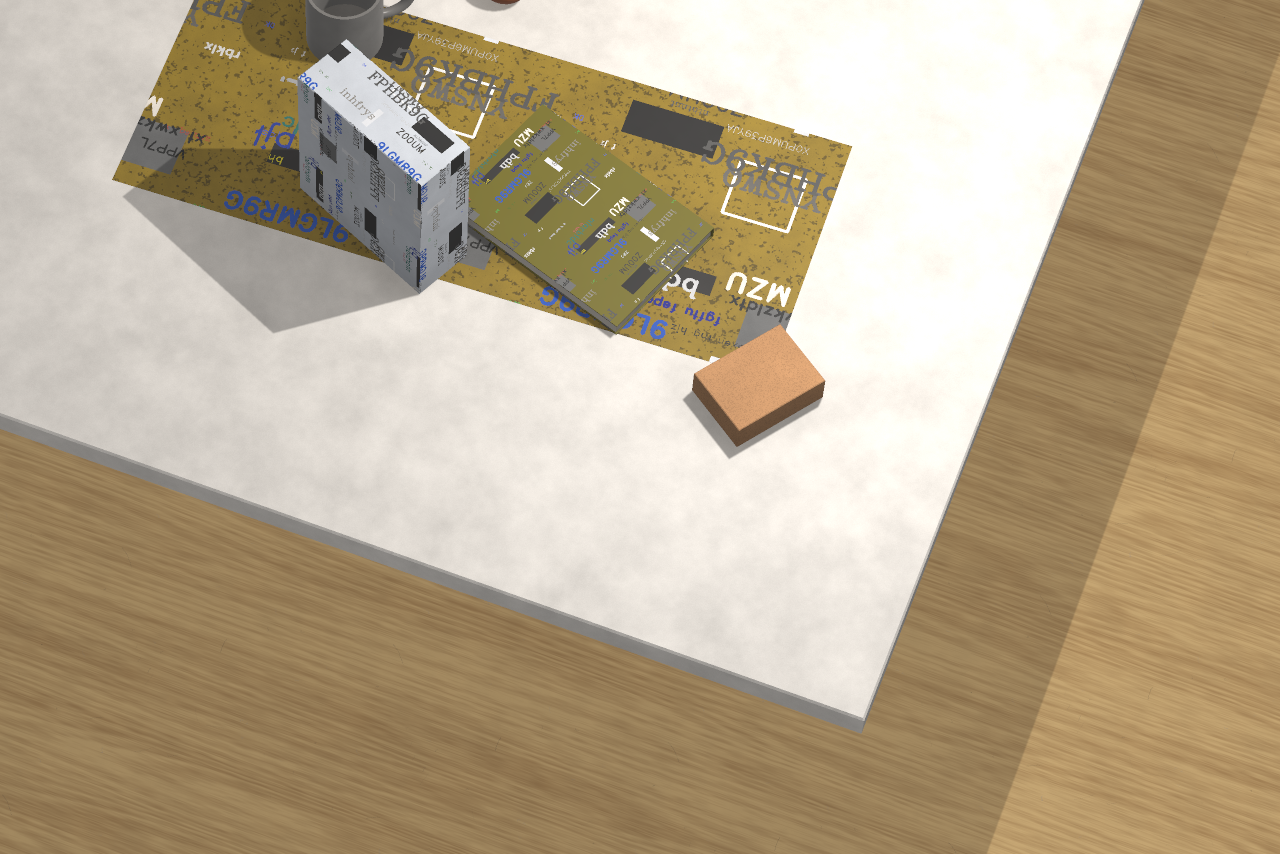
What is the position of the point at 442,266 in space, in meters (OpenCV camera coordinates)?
(-0.187, -0.152, 4.419)

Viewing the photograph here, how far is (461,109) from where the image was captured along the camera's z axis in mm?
4528

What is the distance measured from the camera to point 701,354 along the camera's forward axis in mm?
4406

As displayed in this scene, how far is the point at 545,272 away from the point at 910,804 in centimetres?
91.8

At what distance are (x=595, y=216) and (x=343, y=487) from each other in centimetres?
37.4

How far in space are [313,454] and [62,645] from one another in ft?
2.796

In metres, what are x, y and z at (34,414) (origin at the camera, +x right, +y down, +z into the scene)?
(-0.563, -0.012, 4.339)

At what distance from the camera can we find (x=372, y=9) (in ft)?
14.698

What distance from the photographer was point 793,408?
14.327ft

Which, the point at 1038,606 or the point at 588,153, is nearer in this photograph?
the point at 588,153

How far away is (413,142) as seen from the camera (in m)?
4.279

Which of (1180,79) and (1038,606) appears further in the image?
(1180,79)

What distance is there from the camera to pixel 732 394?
4.348 meters

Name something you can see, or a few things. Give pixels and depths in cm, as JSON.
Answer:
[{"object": "box", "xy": [383, 166], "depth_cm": 429.1}]

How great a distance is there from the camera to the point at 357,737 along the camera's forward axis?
16.579 ft

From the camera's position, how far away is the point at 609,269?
4429 millimetres

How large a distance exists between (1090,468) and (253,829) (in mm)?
1035

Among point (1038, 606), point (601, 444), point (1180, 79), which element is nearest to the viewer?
point (601, 444)
